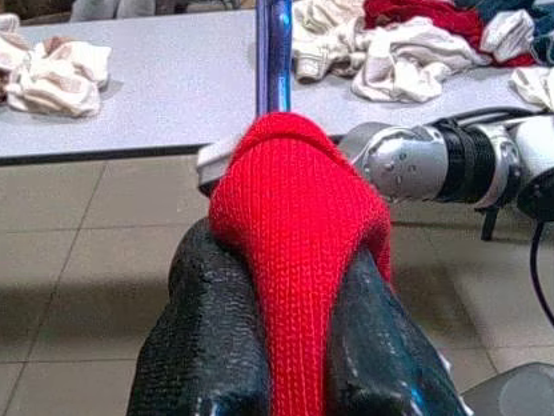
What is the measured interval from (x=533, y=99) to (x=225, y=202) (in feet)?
2.733

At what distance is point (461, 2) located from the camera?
900 mm

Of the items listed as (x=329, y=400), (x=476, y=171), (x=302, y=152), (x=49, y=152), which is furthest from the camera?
(x=49, y=152)

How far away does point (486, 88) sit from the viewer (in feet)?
2.783

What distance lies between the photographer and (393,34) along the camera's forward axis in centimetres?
85.3

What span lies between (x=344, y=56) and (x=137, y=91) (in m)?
0.345

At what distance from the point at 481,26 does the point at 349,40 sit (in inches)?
8.17

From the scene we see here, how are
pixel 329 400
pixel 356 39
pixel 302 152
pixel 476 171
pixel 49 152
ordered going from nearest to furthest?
pixel 329 400
pixel 302 152
pixel 476 171
pixel 49 152
pixel 356 39

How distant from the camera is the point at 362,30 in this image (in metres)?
0.897

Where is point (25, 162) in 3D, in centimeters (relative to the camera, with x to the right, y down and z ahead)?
(-34.8, -6.4, 71.6)

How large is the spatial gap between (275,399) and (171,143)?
702 mm

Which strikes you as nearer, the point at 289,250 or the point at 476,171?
the point at 289,250

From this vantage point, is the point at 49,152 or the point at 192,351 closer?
the point at 192,351

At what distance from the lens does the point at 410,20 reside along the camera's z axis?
2.854 feet

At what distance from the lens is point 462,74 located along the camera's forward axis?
883mm

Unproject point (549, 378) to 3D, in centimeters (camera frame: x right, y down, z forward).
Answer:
(20.0, 12.6, 42.3)

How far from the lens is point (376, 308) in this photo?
2.52 inches

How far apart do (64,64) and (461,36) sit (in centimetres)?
63.1

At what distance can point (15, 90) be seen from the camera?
2.751 feet

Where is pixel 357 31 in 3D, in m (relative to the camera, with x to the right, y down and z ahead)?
(0.131, -0.292, 0.898)

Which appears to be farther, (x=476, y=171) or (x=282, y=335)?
(x=476, y=171)

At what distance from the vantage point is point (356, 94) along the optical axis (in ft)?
2.758

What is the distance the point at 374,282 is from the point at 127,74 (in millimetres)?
949
